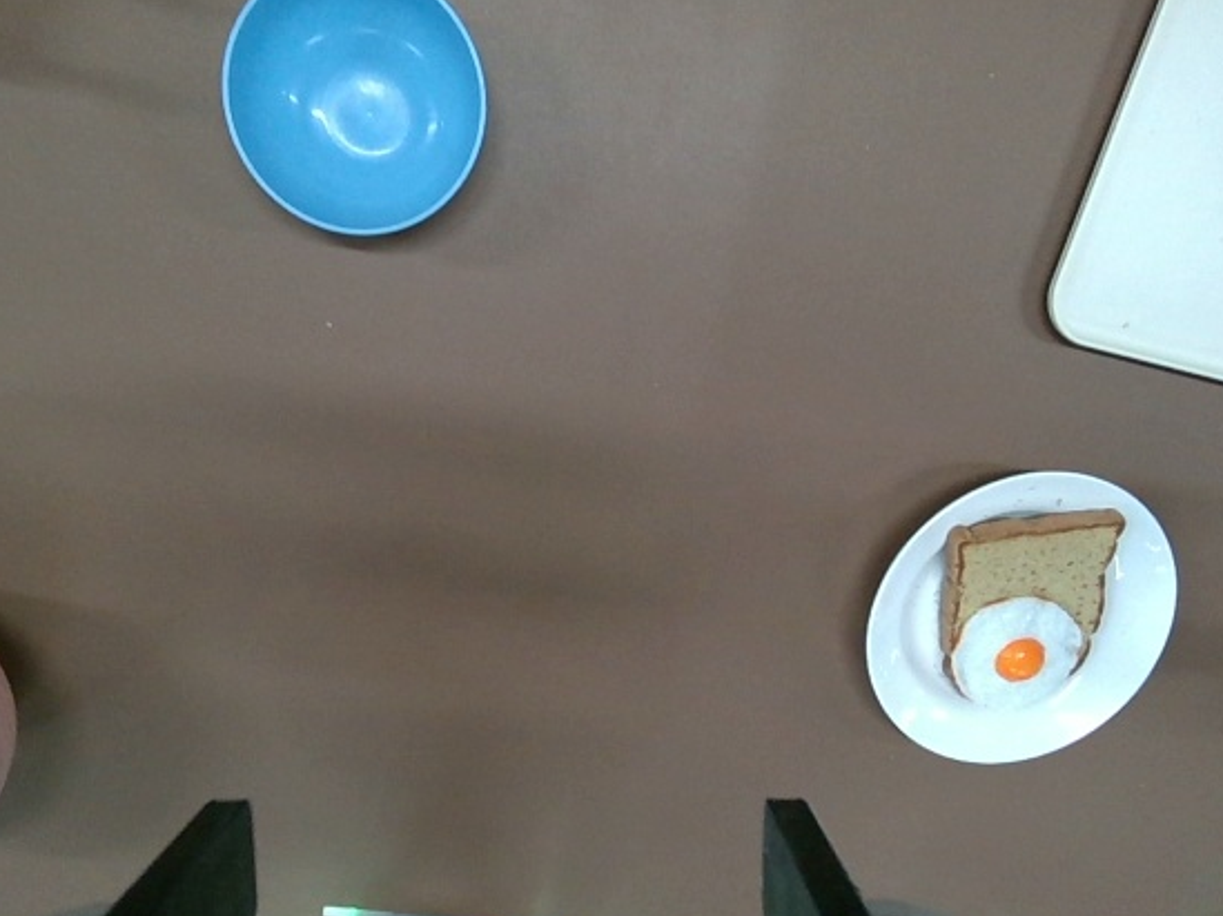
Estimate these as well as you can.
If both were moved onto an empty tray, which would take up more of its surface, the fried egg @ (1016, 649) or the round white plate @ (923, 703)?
the round white plate

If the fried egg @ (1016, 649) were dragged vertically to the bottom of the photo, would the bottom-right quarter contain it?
yes

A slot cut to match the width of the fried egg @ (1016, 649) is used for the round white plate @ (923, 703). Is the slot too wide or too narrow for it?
too narrow

